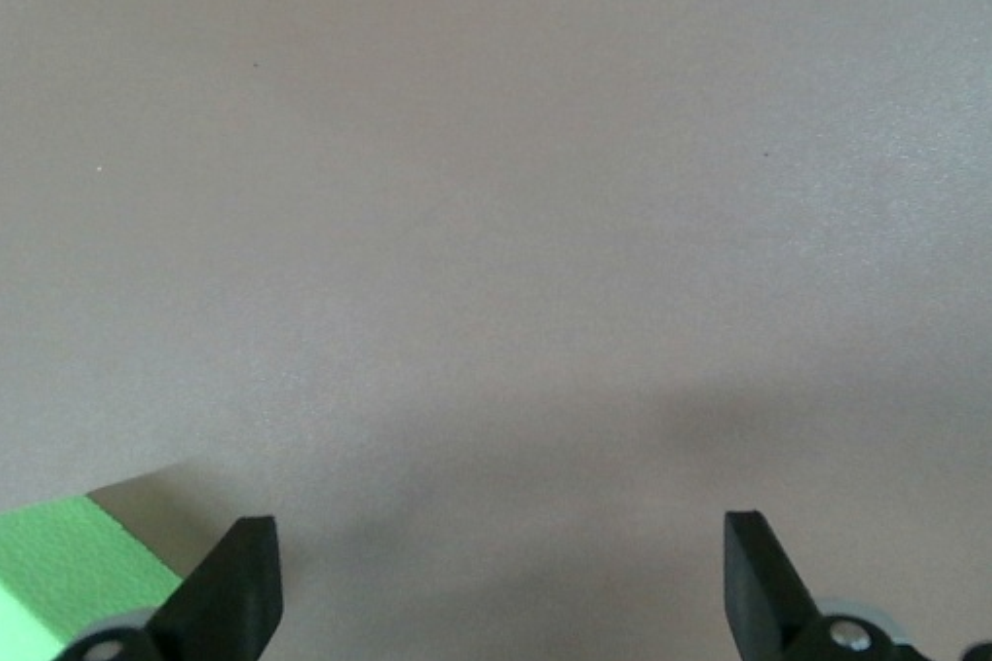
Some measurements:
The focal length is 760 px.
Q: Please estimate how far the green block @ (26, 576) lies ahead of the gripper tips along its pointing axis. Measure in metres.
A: 0.074 m more.
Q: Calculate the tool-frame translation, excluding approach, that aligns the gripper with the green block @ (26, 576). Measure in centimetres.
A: The gripper should go 16.0 cm left and 5.5 cm down.
